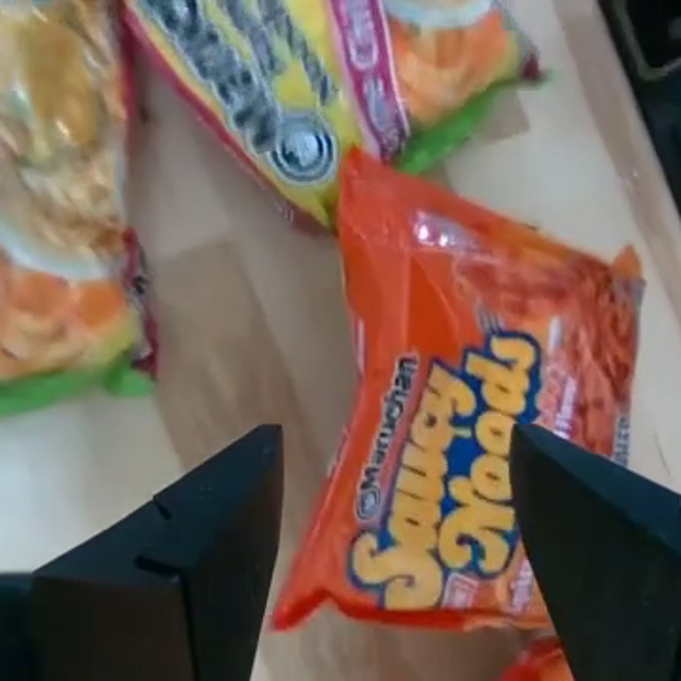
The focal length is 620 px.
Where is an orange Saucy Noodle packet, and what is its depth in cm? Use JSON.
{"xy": [468, 454], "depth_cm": 19.0}
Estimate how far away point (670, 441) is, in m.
0.26
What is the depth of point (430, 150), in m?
0.22
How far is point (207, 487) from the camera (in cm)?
7.9
